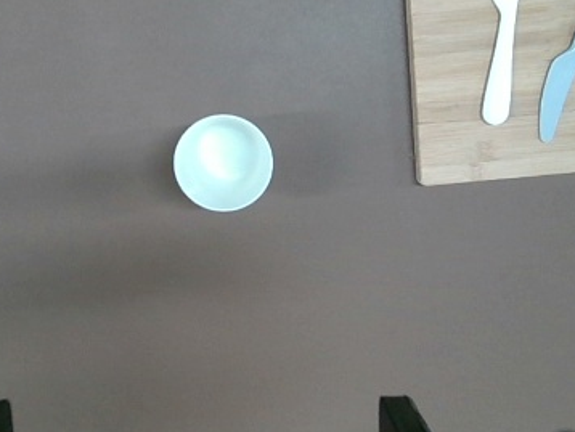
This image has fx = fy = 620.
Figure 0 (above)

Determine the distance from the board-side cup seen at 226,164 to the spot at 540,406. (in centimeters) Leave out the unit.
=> 38.4
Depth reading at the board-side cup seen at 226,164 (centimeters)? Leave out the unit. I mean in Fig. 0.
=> 53.9
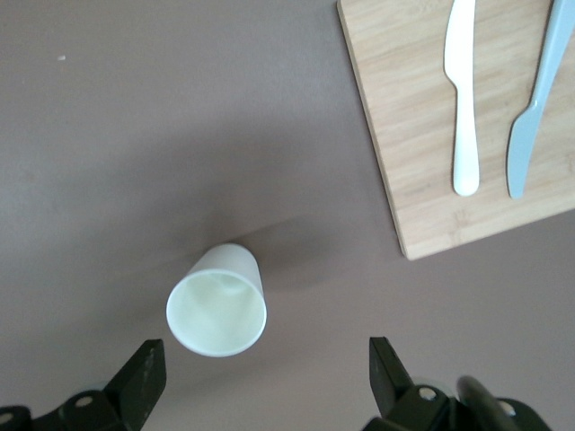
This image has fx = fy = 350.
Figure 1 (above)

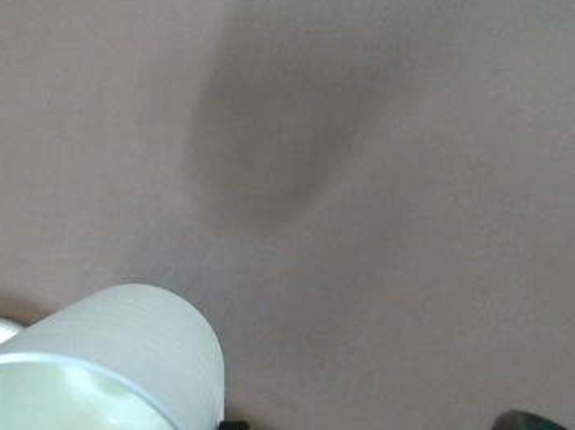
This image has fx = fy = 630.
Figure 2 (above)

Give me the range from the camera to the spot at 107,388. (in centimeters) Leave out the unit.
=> 21.6
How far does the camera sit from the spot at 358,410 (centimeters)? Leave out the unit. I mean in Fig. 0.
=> 61.8
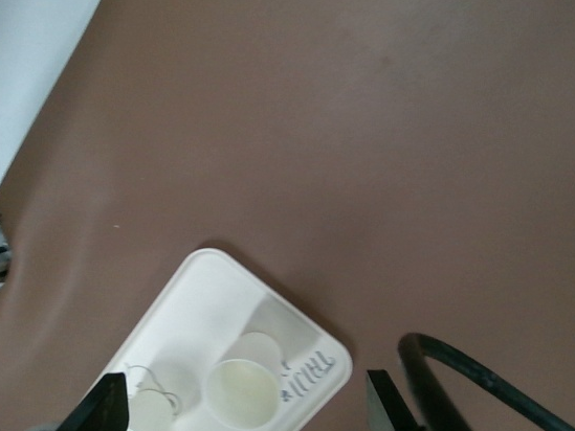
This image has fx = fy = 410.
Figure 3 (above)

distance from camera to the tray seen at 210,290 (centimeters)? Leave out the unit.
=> 45.0
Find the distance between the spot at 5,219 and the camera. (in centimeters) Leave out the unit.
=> 47.1
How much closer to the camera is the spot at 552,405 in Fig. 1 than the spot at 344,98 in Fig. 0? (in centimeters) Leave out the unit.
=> 14.4
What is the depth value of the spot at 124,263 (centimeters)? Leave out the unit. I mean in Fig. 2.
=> 28.9
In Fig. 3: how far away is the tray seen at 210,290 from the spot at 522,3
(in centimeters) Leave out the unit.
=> 41.2
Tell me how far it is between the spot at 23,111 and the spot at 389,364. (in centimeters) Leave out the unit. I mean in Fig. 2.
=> 20.2
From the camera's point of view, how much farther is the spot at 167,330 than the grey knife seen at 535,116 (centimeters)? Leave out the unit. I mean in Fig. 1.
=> 6.5
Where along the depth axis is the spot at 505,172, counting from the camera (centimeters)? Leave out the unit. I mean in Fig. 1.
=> 31.2
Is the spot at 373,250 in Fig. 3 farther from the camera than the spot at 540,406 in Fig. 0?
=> no
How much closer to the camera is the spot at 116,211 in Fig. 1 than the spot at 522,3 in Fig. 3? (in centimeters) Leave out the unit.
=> 5.2
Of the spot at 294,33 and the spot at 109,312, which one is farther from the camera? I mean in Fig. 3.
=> spot at 109,312
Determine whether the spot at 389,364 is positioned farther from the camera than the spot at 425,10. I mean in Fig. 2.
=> yes
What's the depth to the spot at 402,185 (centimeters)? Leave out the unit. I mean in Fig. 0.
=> 57.5
